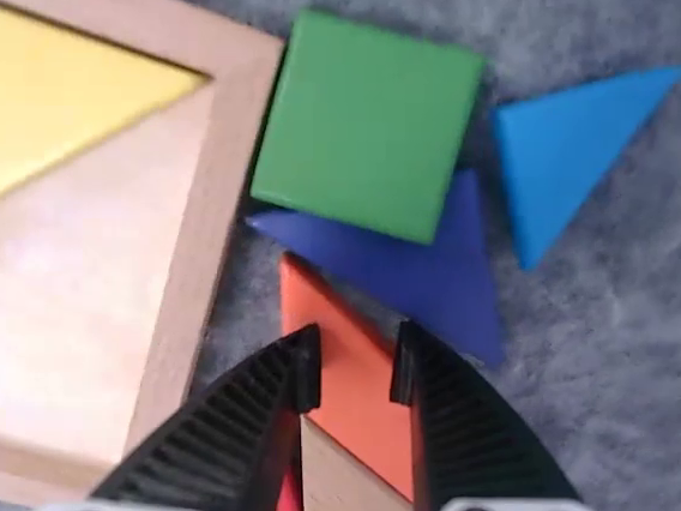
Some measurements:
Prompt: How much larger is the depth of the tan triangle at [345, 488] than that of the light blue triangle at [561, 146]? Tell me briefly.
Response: Roughly 3.8 cm farther from the camera.

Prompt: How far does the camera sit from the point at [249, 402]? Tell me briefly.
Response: It's about 9.9 cm away.

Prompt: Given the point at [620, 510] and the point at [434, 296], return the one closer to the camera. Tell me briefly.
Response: It's the point at [434, 296].

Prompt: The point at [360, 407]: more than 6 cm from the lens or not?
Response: yes

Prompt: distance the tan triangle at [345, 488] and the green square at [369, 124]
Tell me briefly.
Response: My estimate is 9.3 cm.

